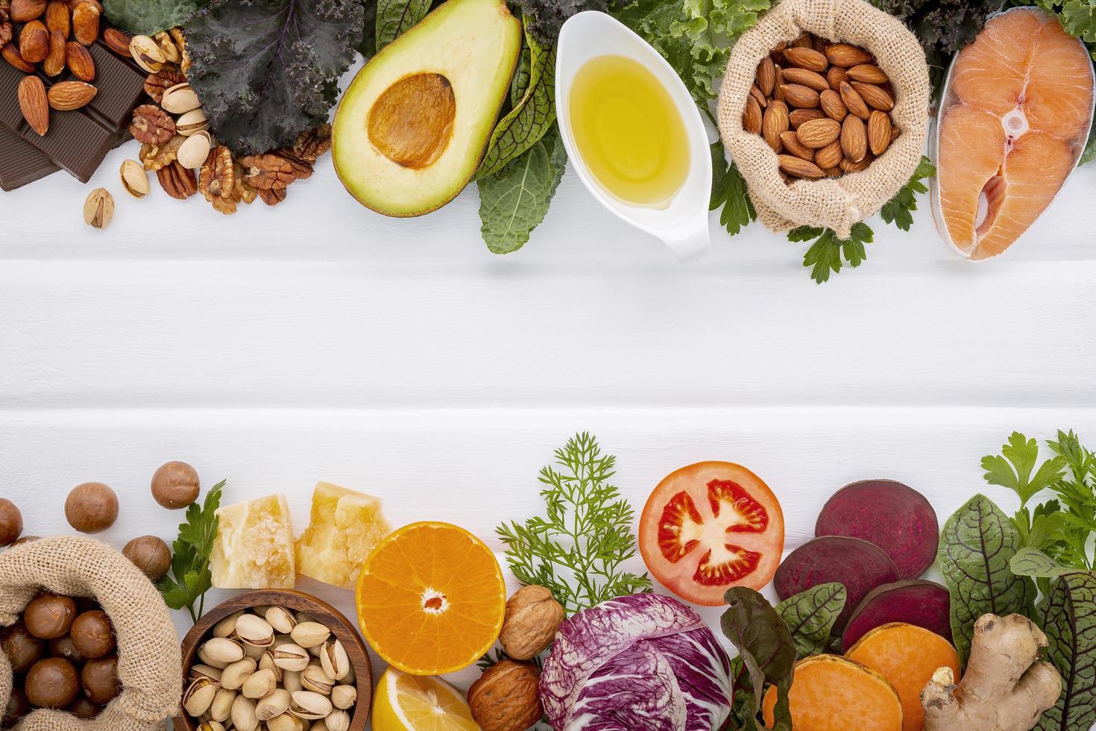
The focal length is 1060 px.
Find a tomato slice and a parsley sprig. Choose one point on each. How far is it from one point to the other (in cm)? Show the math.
Tomato slice: at (711, 532), depth ≈ 49.6 cm
Parsley sprig: at (576, 532), depth ≈ 50.7 cm
Difference in the image plane ≈ 6.3 cm
Depth difference = 50.7 − 49.6 = 1.1 cm
Straight-line distance = √(difference in the image plane² + depth difference²) = √(6.3² + 1.1²) = 6.4 cm
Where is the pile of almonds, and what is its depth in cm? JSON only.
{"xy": [821, 107], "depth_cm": 48.4}
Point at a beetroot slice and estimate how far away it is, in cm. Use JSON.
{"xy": [885, 522], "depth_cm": 51.1}
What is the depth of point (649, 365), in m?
0.519
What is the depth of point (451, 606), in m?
0.474
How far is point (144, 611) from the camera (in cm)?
46.1
